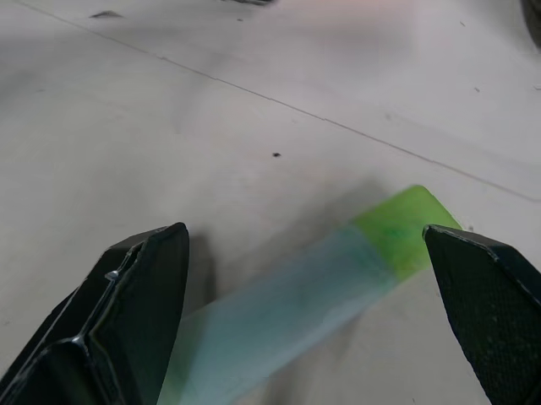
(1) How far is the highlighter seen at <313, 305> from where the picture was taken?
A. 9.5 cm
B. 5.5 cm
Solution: A
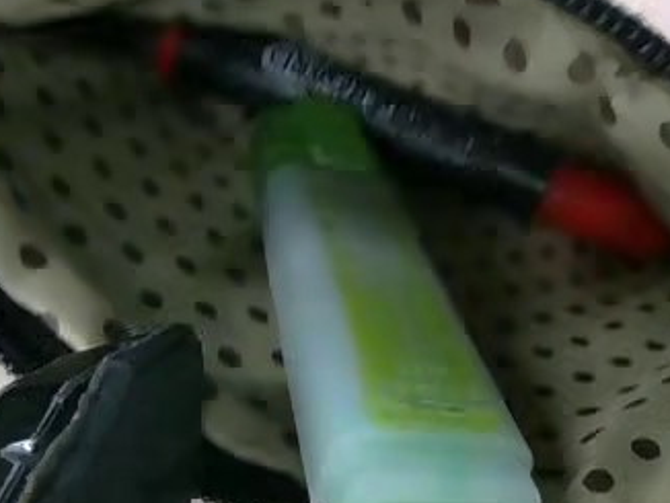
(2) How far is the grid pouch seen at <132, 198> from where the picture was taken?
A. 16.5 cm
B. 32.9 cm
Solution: A
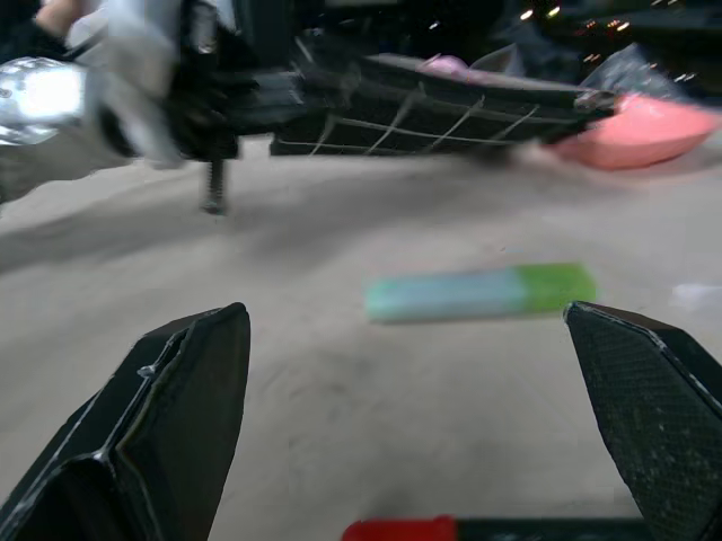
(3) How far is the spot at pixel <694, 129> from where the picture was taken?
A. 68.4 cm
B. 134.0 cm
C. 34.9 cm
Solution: C
